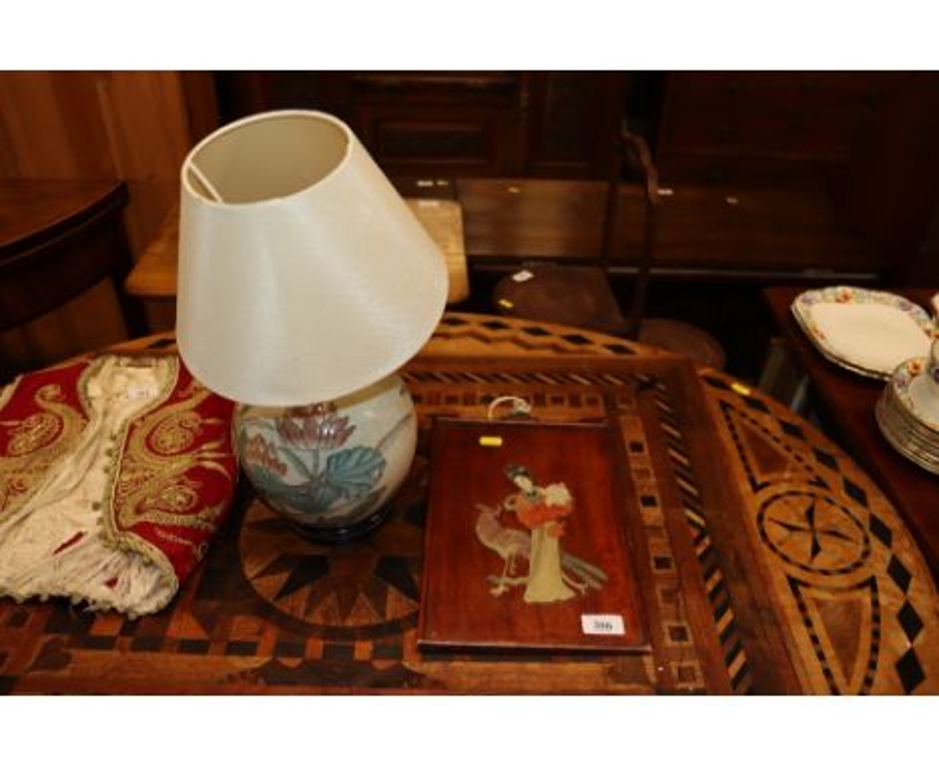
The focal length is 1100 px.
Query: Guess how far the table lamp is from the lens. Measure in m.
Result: That's 1.18 metres.
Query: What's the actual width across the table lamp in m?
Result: Around 0.30 metres, I'd say.
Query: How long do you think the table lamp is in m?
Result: It measures roughly 0.47 metres.
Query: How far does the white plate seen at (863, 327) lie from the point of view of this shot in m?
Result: I'd estimate 1.78 metres.
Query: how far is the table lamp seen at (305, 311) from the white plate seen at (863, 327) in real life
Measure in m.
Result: That's roughly 1.02 metres.
